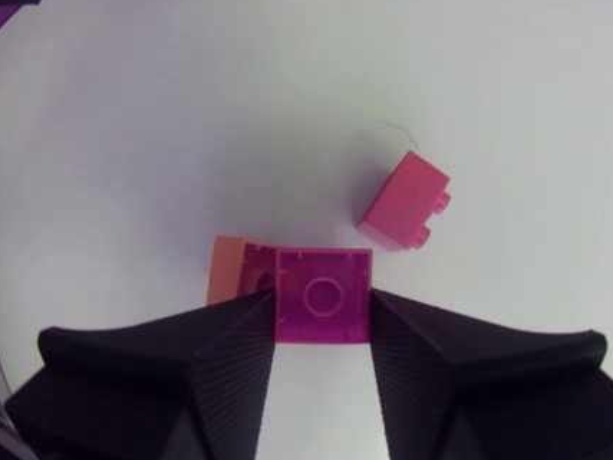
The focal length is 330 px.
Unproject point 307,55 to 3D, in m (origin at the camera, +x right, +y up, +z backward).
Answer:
(0.000, 0.090, -0.153)

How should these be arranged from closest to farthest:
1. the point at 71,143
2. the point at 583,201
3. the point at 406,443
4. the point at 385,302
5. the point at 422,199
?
1. the point at 406,443
2. the point at 385,302
3. the point at 422,199
4. the point at 583,201
5. the point at 71,143

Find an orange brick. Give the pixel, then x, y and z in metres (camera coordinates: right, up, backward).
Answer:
(240, 272), at (-0.023, -0.014, -0.109)

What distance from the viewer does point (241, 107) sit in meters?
0.152

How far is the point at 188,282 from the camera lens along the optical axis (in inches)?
5.67

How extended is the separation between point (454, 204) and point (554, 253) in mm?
65

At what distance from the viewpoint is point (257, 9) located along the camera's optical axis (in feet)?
0.522

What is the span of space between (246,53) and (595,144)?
0.216m

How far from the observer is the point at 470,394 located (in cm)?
4.0

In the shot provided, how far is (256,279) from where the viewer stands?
115 millimetres

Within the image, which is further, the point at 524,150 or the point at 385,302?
the point at 524,150

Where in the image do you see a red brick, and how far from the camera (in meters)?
(404, 197), 0.111 meters

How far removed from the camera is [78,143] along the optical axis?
0.515ft

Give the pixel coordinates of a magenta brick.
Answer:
[322,292]

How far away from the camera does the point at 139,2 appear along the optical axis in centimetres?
16.8

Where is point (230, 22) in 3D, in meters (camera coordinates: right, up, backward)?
(-0.046, 0.119, -0.159)

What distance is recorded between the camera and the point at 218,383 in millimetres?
55

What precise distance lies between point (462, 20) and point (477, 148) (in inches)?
3.42

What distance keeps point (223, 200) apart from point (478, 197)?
12.0 cm

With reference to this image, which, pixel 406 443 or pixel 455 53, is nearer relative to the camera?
pixel 406 443
